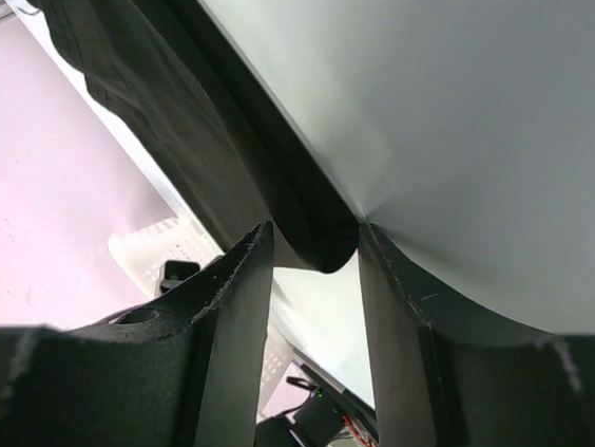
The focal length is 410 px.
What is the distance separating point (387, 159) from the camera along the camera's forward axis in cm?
11.1

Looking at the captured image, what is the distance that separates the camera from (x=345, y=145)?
0.124m

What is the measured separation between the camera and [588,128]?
0.062m

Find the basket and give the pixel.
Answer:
(153, 250)

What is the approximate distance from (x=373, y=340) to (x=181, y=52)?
0.397 ft

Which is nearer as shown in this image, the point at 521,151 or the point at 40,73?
the point at 521,151

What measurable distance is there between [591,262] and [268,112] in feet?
0.356

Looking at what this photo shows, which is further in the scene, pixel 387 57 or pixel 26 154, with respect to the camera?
pixel 26 154

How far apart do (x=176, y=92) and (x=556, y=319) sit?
170 mm

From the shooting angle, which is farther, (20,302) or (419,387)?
(20,302)

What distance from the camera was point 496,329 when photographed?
0.065 meters

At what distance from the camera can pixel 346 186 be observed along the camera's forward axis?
0.140 metres

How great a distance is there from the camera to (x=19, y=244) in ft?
2.387

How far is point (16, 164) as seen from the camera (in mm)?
742

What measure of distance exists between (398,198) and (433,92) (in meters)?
0.041

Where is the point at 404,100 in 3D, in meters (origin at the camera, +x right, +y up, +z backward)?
(0.024, 0.027, -0.092)

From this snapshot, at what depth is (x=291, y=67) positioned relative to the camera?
121 mm

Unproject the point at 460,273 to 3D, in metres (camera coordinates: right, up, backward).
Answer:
(0.047, -0.014, -0.116)
